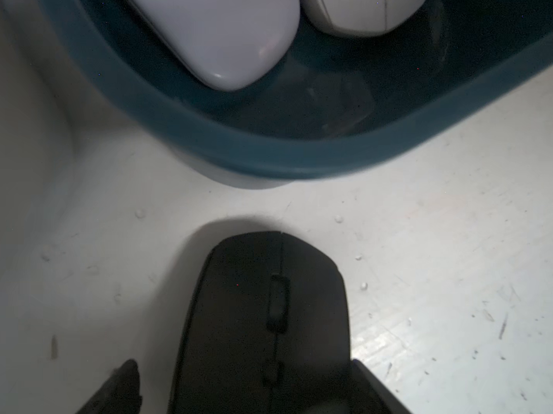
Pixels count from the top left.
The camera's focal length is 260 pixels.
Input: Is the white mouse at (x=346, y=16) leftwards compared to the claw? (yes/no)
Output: no
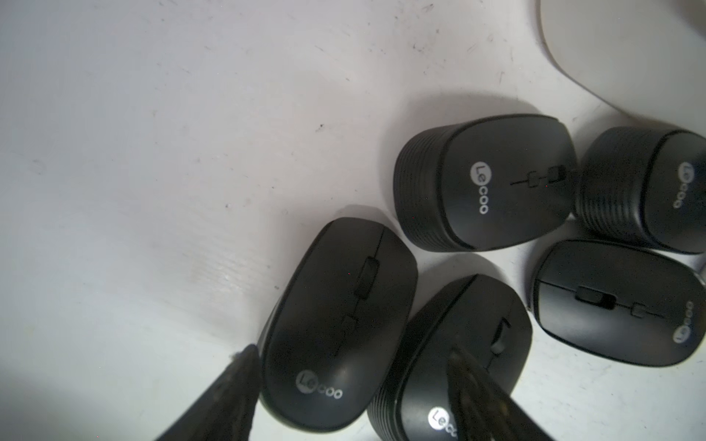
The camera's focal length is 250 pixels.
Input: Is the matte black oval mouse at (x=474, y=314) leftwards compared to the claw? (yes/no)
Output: no
